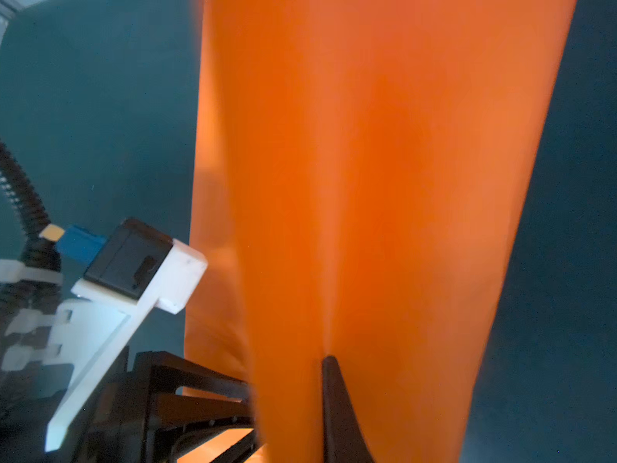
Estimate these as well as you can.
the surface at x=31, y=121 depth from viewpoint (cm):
41.9
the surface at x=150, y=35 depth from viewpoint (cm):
35.5
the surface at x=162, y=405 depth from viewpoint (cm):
13.9
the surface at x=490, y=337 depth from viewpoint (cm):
16.3
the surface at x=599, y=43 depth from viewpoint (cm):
17.2
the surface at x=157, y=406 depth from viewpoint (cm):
13.6
